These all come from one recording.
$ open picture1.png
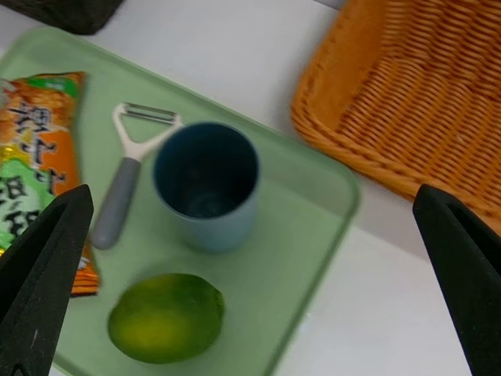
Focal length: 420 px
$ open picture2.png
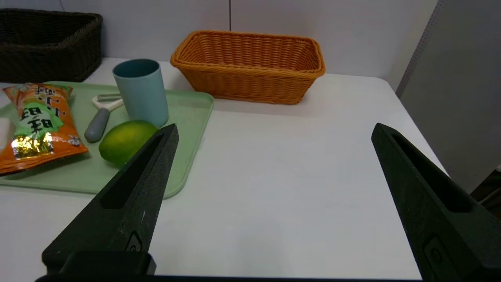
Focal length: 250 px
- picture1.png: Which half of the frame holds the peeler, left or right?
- Left
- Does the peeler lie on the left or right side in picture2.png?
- Left
